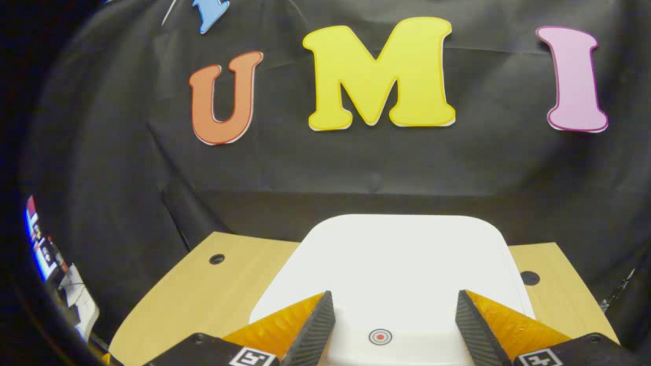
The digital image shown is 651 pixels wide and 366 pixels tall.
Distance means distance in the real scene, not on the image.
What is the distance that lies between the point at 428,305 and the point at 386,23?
0.607 m

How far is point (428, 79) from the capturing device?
47.0 cm

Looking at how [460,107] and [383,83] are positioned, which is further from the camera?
[383,83]

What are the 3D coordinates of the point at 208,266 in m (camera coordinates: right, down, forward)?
(-0.383, 0.275, 0.682)

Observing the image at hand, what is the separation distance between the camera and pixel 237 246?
0.786 m

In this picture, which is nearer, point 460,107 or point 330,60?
point 460,107

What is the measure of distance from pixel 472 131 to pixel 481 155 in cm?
6.6

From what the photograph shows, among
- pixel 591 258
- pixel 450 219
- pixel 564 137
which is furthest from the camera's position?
pixel 591 258

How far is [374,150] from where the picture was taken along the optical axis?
0.580 metres

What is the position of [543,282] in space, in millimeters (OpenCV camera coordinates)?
(473, 262, 364)

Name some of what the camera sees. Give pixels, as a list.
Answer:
- lid (396, 272)

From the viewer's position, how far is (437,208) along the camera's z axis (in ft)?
1.828

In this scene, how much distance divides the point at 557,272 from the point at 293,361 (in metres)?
0.651

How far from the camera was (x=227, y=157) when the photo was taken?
2.447ft

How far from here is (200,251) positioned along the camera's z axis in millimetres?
775

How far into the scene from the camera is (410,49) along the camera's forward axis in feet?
1.508

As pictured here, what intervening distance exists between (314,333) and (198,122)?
832 mm

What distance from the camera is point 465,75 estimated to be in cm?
43.3
